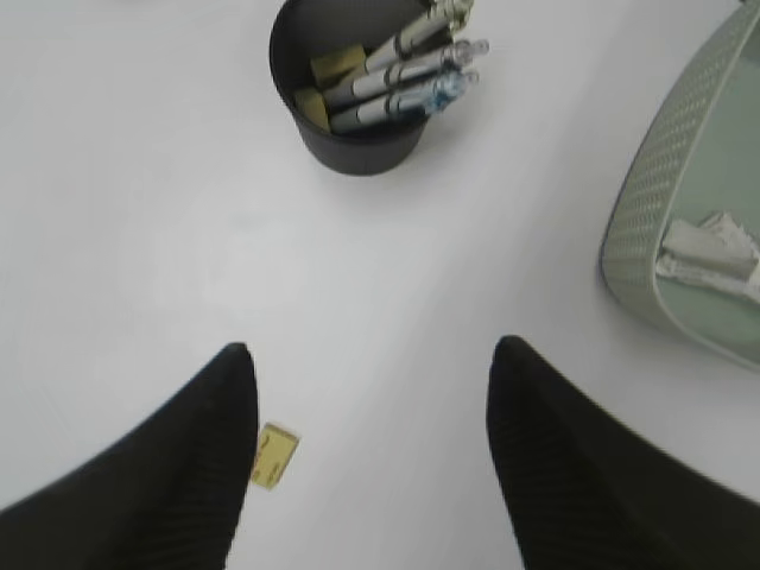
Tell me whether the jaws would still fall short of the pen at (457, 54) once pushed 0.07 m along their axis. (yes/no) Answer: Yes.
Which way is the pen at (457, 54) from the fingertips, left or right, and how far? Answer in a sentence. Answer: The left/right gap between the gripper fingers and the pen at (457, 54) measures 1.4 in to the right.
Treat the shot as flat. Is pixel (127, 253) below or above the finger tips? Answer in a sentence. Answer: In the shot, pixel (127, 253) is above the finger tips.
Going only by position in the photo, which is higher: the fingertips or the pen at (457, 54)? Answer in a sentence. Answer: The pen at (457, 54) is higher in the photo.
